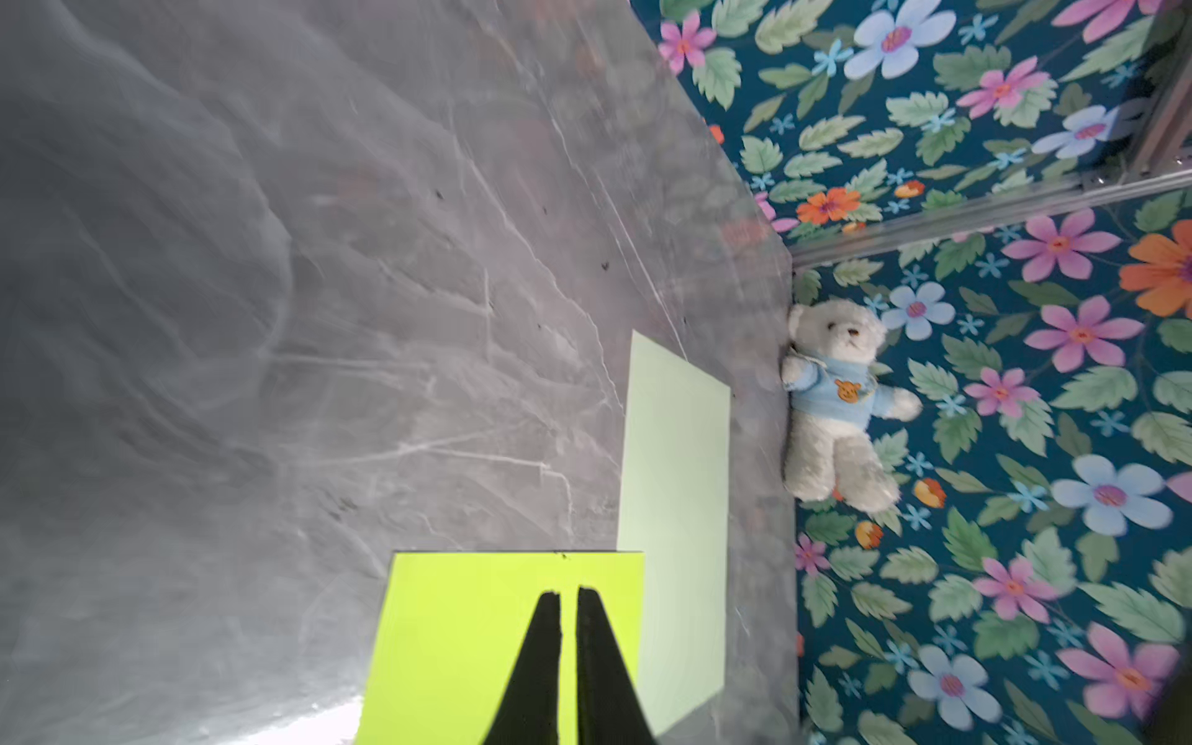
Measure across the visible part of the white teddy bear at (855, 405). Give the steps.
True size: about 19.6 cm
Edge pixels: (791, 407), (921, 404)
Size in pixels = sqrt((921 - 791)^2 + (407 - 404)^2) = 130 px
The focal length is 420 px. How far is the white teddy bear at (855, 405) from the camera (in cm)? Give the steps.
Distance from the camera = focal length * true size / size in pixels = 420 * 19.6 / 130 = 63.3 cm
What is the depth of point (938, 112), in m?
0.500
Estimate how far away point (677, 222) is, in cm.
43.0
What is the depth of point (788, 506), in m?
0.662
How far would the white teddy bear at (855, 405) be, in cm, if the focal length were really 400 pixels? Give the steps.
Distance from the camera = focal length * true size / size in pixels = 400 * 19.6 / 130 = 60.3 cm
